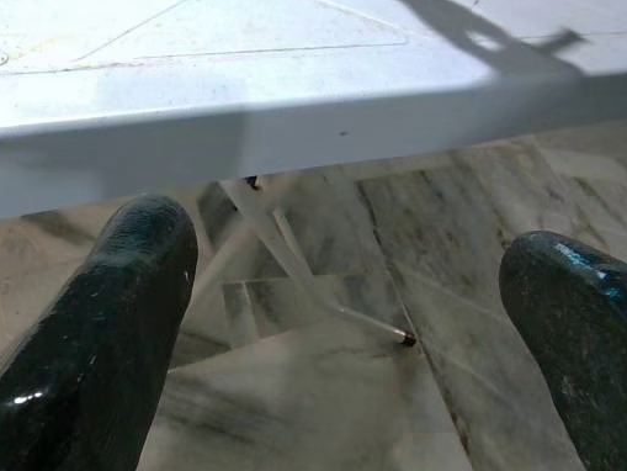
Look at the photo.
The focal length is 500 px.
the point at x=208, y=135 compared to the point at x=392, y=250, nearer: The point at x=208, y=135.
d(the point at x=208, y=135, the point at x=309, y=317): 77 cm.
the point at x=214, y=143 depth estimate: 19 cm.
